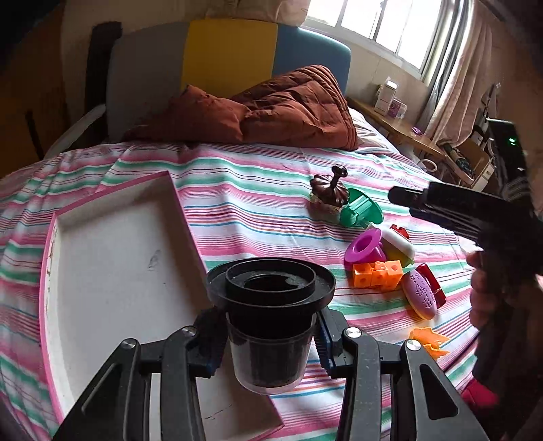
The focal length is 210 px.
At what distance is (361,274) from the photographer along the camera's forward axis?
20.9 centimetres

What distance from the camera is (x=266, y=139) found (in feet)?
1.204

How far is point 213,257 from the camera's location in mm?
208

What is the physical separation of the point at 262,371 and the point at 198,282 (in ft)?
0.403

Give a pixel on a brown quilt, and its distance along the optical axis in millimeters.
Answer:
[272, 109], 367 millimeters

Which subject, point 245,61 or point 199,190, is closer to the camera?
point 199,190

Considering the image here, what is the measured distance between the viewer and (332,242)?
258 mm

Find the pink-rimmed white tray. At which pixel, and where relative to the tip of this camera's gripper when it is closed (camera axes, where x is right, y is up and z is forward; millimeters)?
[112,258], offset (-172, 12, 50)

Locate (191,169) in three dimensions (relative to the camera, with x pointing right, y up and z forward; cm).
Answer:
(-11.9, 10.3, 29.1)

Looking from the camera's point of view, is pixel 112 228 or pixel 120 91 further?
pixel 120 91

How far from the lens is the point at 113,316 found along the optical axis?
5.71 inches

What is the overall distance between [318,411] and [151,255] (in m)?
0.219

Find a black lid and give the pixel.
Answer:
(270,292)

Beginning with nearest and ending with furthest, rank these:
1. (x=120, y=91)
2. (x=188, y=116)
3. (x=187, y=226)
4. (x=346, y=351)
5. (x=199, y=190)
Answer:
(x=346, y=351) < (x=187, y=226) < (x=199, y=190) < (x=188, y=116) < (x=120, y=91)

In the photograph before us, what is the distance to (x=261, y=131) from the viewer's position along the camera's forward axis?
1.157 ft

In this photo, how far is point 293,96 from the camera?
44.0cm

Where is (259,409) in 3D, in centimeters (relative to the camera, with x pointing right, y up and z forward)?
(-0.8, -13.7, 12.3)

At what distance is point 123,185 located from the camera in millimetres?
214

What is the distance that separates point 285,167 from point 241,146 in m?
0.096

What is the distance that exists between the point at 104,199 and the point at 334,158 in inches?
16.76
